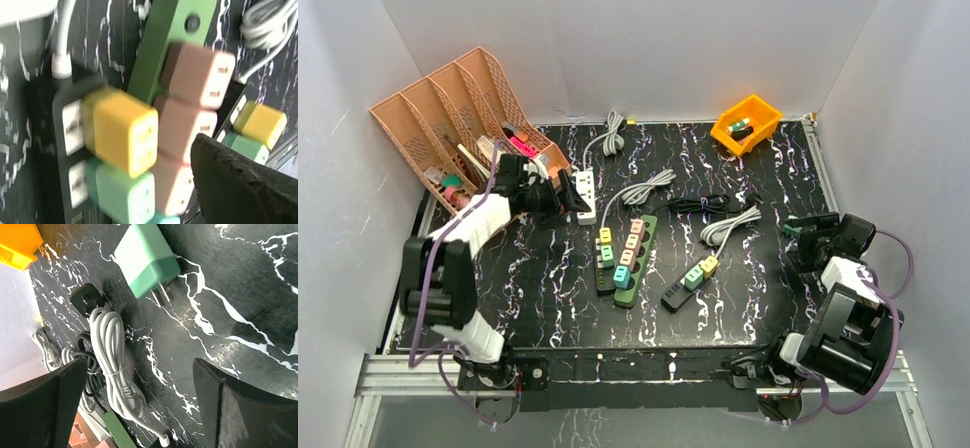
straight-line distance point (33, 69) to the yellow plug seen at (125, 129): 3.0 in
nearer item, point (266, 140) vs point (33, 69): point (33, 69)
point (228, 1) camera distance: 15.6 in
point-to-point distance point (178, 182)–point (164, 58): 3.8 in
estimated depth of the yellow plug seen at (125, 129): 8.2 in
